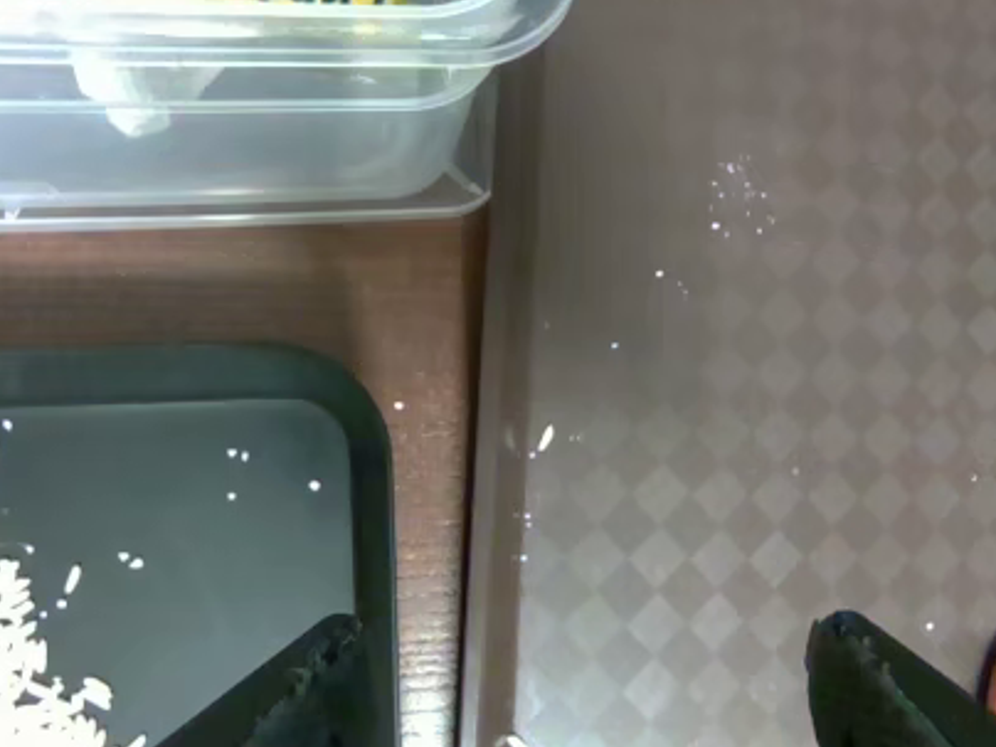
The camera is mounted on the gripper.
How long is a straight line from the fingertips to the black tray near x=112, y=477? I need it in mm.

Something like 148 mm.

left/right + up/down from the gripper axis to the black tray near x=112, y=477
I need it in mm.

The gripper should go 113 mm left and 35 mm down.

